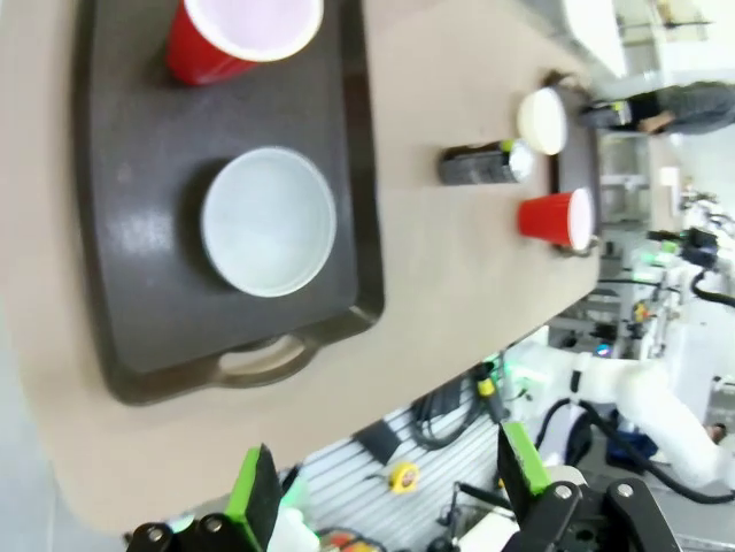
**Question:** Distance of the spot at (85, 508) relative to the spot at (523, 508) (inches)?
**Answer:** ~14.0 in.

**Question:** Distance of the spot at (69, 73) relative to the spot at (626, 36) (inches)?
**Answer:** ~81.8 in.

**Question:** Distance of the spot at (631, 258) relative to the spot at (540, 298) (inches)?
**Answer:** ~44.6 in.

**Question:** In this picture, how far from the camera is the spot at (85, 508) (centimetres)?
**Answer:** ~26.9 cm.

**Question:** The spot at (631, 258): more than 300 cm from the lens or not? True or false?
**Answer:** False.

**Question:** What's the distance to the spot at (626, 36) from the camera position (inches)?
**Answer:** ~54.3 in.

